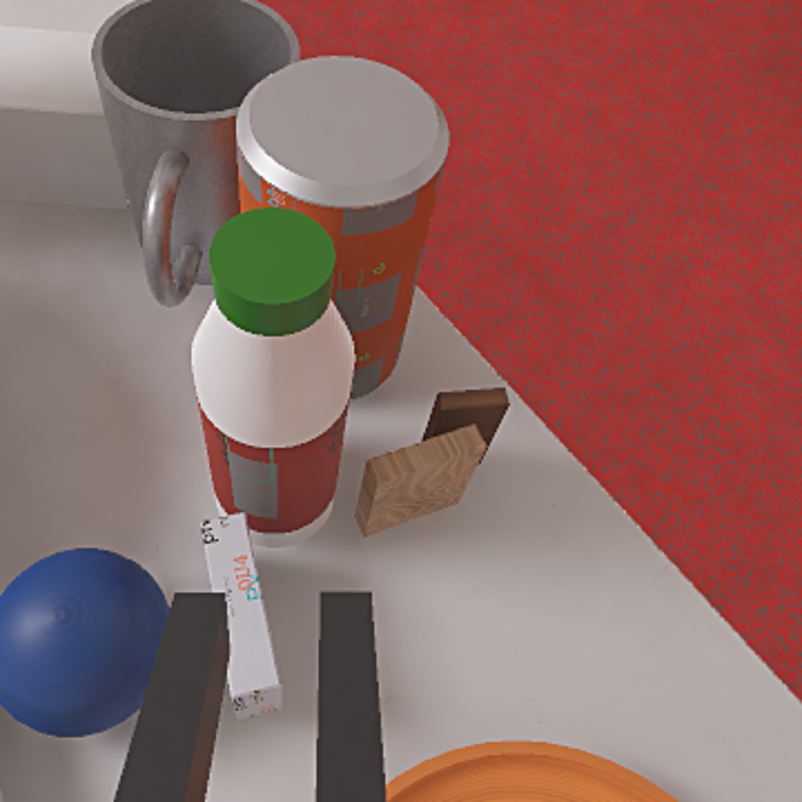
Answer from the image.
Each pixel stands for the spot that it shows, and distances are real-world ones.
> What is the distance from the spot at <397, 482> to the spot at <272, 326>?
9.5 cm
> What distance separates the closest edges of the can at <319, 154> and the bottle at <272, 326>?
1.7 cm
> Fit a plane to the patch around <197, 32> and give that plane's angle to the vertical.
1°
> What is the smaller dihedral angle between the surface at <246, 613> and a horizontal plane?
0°
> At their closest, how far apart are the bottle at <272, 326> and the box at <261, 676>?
0.4 cm
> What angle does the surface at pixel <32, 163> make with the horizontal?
90°
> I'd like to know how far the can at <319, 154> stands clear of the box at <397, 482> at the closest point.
4.7 cm
